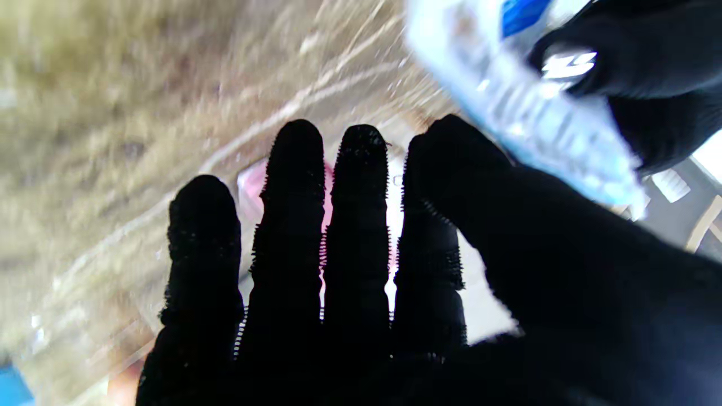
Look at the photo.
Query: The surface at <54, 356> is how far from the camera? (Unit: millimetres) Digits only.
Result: 223
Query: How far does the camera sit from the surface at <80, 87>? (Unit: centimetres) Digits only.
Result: 7.8
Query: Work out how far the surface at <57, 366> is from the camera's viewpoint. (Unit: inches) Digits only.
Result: 9.7
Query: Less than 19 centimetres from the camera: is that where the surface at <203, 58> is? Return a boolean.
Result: True
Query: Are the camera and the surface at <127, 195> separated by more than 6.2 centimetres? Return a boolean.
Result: True
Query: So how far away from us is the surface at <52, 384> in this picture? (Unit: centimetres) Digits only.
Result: 27.8
